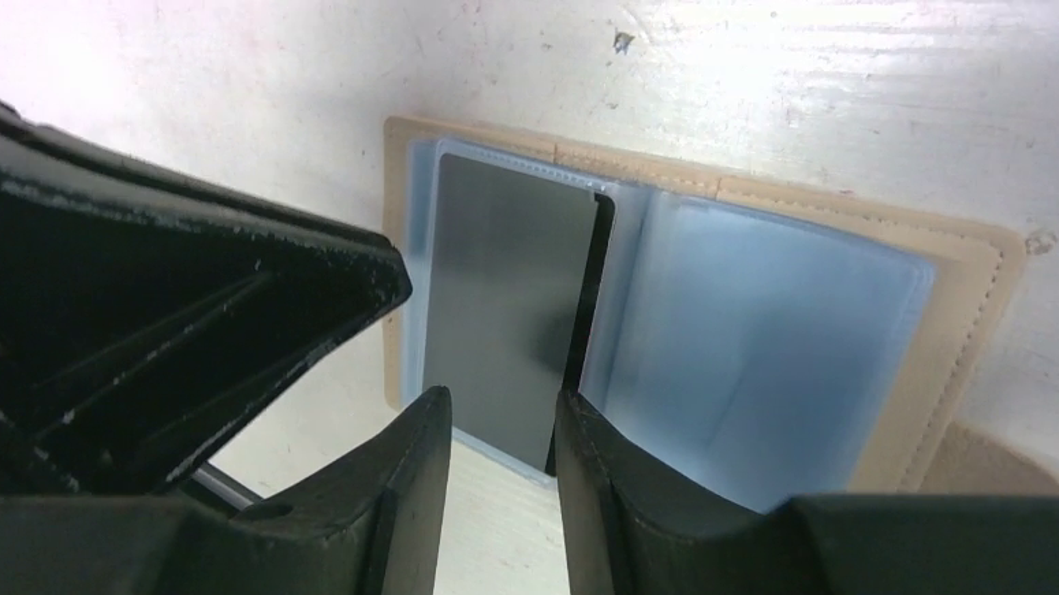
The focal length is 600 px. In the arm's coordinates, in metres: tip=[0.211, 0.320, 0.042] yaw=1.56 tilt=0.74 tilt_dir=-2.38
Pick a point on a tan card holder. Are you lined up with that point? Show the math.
Tan card holder: pixel (974, 252)
Going straight down, the gripper lands at: (555, 361)
Error right in the image: about 0.090 m
Error up in the image: about 0.044 m
Image right, in the arm's axes = (cos(yaw), sin(yaw)) = (cos(1.56), sin(1.56)) = (0.011, 1.000)
Image up, in the arm's axes = (-sin(yaw), cos(yaw)) = (-1.000, 0.011)
Move = error right * image right + error up * image up = 0.090 * (0.011, 1.000) + 0.044 * (-1.000, 0.011) = (-0.043, 0.090) m
Target = tip + move = (0.211, 0.320) + (-0.043, 0.090) = (0.168, 0.410) m
Length of the move = sqrt((-0.043)^2 + 0.090^2) = 0.100 m
Lined up (within 0.02 m)? 0.100 >= 0.02, so no
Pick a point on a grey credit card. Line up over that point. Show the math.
Grey credit card: pixel (519, 225)
Going straight down, the gripper lands at: (555, 361)
Error right in the image: about -0.012 m
Error up in the image: about 0.038 m
Image right, in the arm's axes = (cos(yaw), sin(yaw)) = (cos(1.56), sin(1.56)) = (0.011, 1.000)
Image up, in the arm's axes = (-sin(yaw), cos(yaw)) = (-1.000, 0.011)
Move = error right * image right + error up * image up = -0.012 * (0.011, 1.000) + 0.038 * (-1.000, 0.011) = (-0.038, -0.012) m
Target = tip + move = (0.211, 0.320) + (-0.038, -0.012) = (0.173, 0.308) m
Length of the move = sqrt((-0.038)^2 + (-0.012)^2) = 0.040 m
Already lined up (within 0.02 m)? 0.040 >= 0.02, so no
